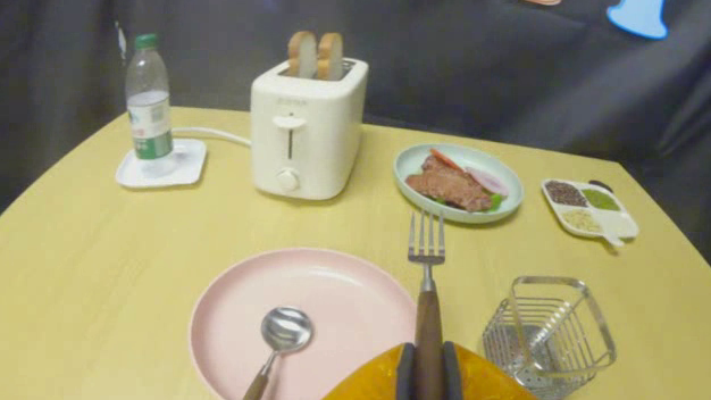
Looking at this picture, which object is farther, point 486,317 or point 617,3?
point 617,3

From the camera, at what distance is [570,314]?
26.8 centimetres

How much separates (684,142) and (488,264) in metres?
0.76

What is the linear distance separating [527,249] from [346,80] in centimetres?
33.8

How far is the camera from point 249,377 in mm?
265

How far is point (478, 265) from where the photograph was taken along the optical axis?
0.41m

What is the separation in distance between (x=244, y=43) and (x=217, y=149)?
340mm

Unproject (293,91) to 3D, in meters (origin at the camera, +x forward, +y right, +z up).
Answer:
(0.392, -0.072, 0.135)

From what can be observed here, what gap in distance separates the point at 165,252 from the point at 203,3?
0.65 metres

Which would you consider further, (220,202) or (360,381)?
(220,202)

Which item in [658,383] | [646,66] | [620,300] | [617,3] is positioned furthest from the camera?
[646,66]

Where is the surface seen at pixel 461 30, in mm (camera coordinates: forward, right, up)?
(661, 198, 399)

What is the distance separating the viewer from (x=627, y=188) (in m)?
0.63

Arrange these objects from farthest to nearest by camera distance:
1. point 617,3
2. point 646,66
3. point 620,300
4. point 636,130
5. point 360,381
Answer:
point 636,130
point 646,66
point 617,3
point 620,300
point 360,381

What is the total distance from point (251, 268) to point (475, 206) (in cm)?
28.6

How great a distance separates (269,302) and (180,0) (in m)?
0.79

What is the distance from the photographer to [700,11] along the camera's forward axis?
0.47 m

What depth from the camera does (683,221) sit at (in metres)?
0.72

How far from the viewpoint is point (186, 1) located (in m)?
0.67

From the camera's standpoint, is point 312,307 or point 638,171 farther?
point 638,171

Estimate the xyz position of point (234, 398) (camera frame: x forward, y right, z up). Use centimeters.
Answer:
(24.3, -10.5, -17.4)

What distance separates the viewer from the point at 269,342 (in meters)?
0.29

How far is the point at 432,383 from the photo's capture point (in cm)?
10.9
